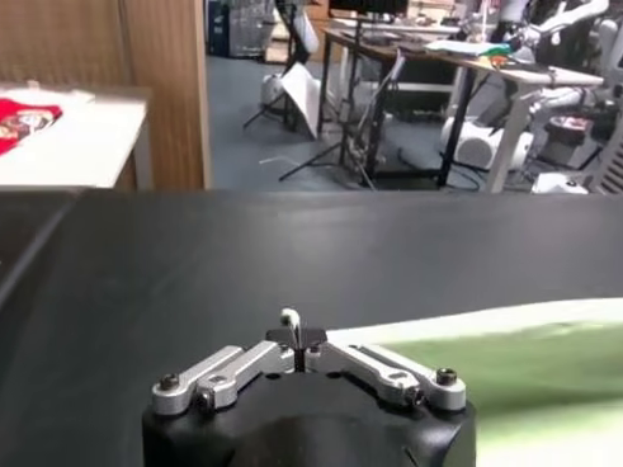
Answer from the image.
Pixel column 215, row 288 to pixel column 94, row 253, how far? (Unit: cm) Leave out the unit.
14
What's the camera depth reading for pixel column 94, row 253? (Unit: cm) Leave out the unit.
41
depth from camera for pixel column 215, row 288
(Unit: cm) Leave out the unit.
38
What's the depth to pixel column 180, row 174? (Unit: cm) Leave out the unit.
105
